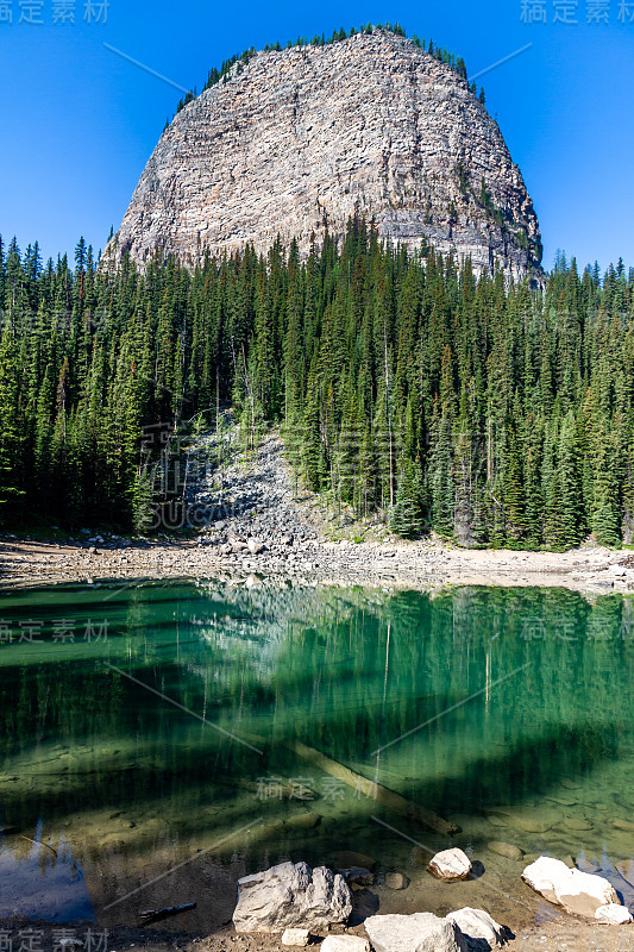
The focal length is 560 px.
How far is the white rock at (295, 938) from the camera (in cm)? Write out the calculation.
Endpoints: (281, 938), (310, 938)
Actual size: about 27.9 cm
Size in the image = 310 - 281 = 29 px
Depth = focal length * actual size / size in the image = 560 * 27.9 / 29 = 538.8 cm
